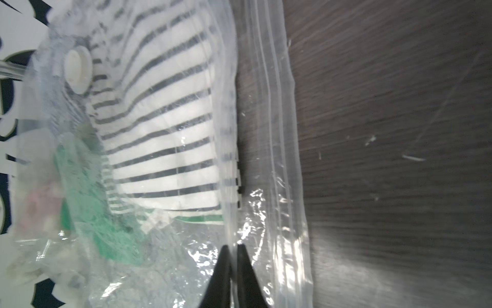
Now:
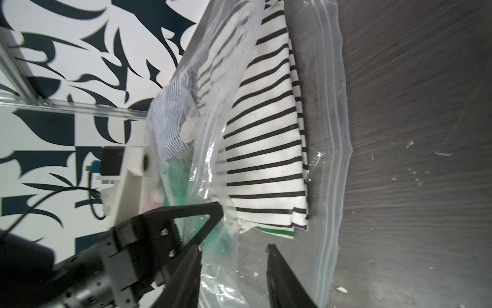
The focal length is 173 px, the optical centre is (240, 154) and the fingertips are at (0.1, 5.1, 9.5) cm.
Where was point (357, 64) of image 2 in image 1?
[310, 10]
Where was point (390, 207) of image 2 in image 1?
[335, 227]
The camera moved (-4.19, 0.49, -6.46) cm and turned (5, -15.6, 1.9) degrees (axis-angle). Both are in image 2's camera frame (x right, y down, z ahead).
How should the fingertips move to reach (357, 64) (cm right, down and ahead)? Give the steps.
In image 1: (310, 10)
Lens distortion: small
Without the rotation = (310, 10) rotated by (-5, 15.6, -1.9) degrees = (360, 11)
Shift in y = 11 - 64 = -53 px
Pixels from centre = 11 - 154 = -143 px
Depth = (focal length · move down - pixels from centre · move ahead) / shift = (173 · 0.49 - (-143) · (-6.46)) / (-53) = (84.77 - 923.78) / (-53) = -839.01 / (-53) = 15.8 cm
Right of the camera ≈ 10.7 cm
Down from the camera ≈ -7.7 cm
From the fingertips = (right, down, depth) - fingertips = (10.7, -7.7, 15.8) - (0.1, 5.1, 9.5) = (10.6, -12.8, 6.3) cm
Between the fingers? no
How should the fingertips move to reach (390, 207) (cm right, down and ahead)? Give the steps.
In image 1: (335, 227)
Lens distortion: small
Without the rotation = (335, 227) rotated by (-5, 15.6, -1.9) degrees = (420, 261)
Shift in y = 261 - 207 = 54 px
Pixels from centre = 261 - 154 = 107 px
Depth = (focal length · move down - pixels from centre · move ahead) / shift = (173 · 0.49 - 107 · (-6.46)) / 54 = (84.77 - (-691.22)) / 54 = 775.99 / 54 = 14.4 cm
Right of the camera ≈ 12.6 cm
Down from the camera ≈ 4.1 cm
From the fingertips = (right, down, depth) - fingertips = (12.6, 4.1, 14.4) - (0.1, 5.1, 9.5) = (12.5, -1.0, 4.9) cm
Between the fingers? no
